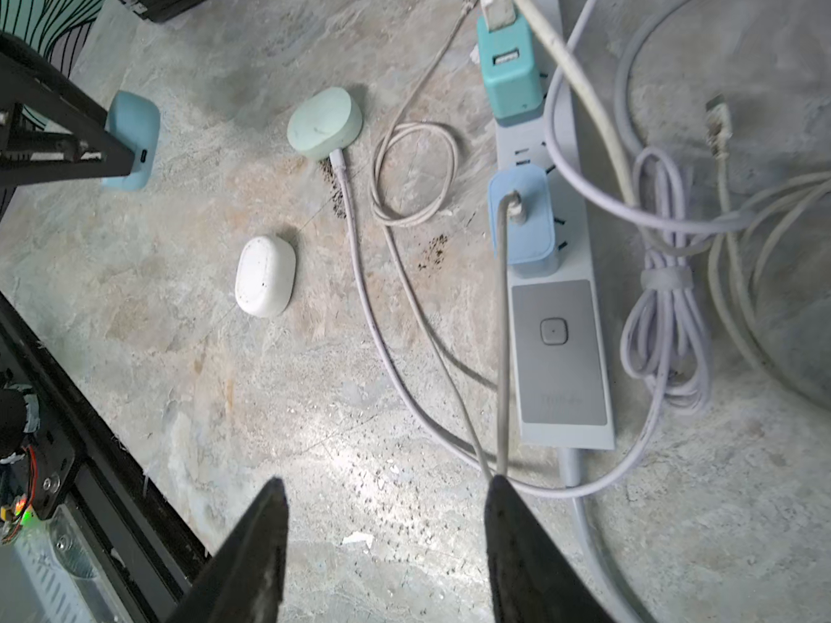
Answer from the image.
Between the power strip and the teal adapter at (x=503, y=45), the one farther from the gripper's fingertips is the teal adapter.
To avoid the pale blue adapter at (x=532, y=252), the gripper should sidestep left.
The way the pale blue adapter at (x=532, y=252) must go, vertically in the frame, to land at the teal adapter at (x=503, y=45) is up.
